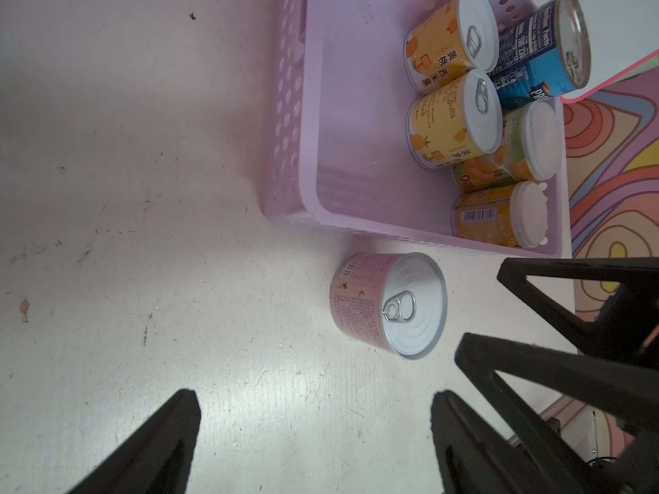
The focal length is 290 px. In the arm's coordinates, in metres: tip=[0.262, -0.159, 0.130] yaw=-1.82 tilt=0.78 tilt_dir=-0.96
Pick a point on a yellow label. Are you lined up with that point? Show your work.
Yellow label: pixel (438, 61)
Where the gripper would land if it went straight down: (219, 338)
Gap right in the image ≈ 0.195 m
Gap up in the image ≈ 0.239 m
Image right, in the arm's axes = (cos(yaw), sin(yaw)) = (cos(-1.82), sin(-1.82)) = (-0.247, -0.969)
Image up, in the arm's axes = (-sin(yaw), cos(yaw)) = (0.969, -0.247)
Move = gap right * image right + gap up * image up = 0.195 * (-0.247, -0.969) + 0.239 * (0.969, -0.247) = (0.183, -0.248) m
New position = tip + move = (0.262, -0.159) + (0.183, -0.248) = (0.445, -0.407) m
Length of the move = sqrt(0.183^2 + (-0.248)^2) = 0.308 m
Lined up (within 0.02 m)? 0.308 >= 0.02, so no
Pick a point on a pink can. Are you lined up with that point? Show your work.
Pink can: pixel (387, 289)
Where the gripper would land if it went straight down: (219, 338)
Gap right in the image ≈ 0.099 m
Gap up in the image ≈ 0.031 m
Image right, in the arm's axes = (cos(yaw), sin(yaw)) = (cos(-1.82), sin(-1.82)) = (-0.247, -0.969)
Image up, in the arm's axes = (-sin(yaw), cos(yaw)) = (0.969, -0.247)
Move = gap right * image right + gap up * image up = 0.099 * (-0.247, -0.969) + 0.031 * (0.969, -0.247) = (0.006, -0.104) m
New position = tip + move = (0.262, -0.159) + (0.006, -0.104) = (0.268, -0.263) m
Length of the move = sqrt(0.006^2 + (-0.104)^2) = 0.104 m
Lined up (within 0.02 m)? 0.104 >= 0.02, so no
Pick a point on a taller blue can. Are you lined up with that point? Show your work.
Taller blue can: pixel (543, 65)
Where the gripper would land if it went straight down: (219, 338)
Gap right in the image ≈ 0.269 m
Gap up in the image ≈ 0.227 m
Image right, in the arm's axes = (cos(yaw), sin(yaw)) = (cos(-1.82), sin(-1.82)) = (-0.247, -0.969)
Image up, in the arm's axes = (-sin(yaw), cos(yaw)) = (0.969, -0.247)
Move = gap right * image right + gap up * image up = 0.269 * (-0.247, -0.969) + 0.227 * (0.969, -0.247) = (0.154, -0.317) m
New position = tip + move = (0.262, -0.159) + (0.154, -0.317) = (0.416, -0.476) m
Length of the move = sqrt(0.154^2 + (-0.317)^2) = 0.352 m
Lined up (within 0.02 m)? 0.352 >= 0.02, so no
